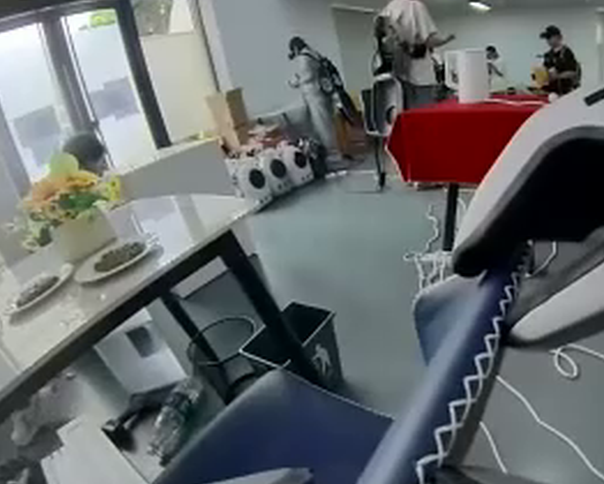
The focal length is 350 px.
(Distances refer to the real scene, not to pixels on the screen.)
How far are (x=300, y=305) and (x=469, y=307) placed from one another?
39.52 inches

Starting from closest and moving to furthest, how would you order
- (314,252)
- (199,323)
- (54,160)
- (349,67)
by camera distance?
(54,160)
(199,323)
(314,252)
(349,67)

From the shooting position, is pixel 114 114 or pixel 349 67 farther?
pixel 349 67

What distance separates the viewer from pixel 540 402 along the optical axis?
2.699 ft

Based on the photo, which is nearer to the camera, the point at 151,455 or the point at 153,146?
the point at 151,455

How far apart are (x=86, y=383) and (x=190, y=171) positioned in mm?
1235

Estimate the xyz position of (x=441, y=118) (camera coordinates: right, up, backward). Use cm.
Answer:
(54.7, 51.7, -131.9)

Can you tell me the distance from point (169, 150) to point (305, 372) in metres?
1.84

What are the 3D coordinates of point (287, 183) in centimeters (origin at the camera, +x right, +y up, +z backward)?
(-15.2, 57.8, -345.8)

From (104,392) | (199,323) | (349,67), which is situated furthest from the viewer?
(349,67)

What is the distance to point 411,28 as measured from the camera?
211.4 cm

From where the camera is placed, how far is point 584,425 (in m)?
0.70

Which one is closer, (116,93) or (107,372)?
(107,372)

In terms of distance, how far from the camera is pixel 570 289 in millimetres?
103

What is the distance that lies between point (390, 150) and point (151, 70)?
3.53 m

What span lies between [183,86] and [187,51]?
17.73 inches

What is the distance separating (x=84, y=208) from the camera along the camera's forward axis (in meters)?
0.62

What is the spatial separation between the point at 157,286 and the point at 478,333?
49.9 cm

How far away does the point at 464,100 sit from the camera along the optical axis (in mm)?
1517

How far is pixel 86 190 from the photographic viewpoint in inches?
25.25

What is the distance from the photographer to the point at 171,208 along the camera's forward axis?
805 mm

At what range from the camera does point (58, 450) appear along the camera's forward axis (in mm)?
1042

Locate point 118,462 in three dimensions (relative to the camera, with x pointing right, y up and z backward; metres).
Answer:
(-0.629, -0.688, -0.964)
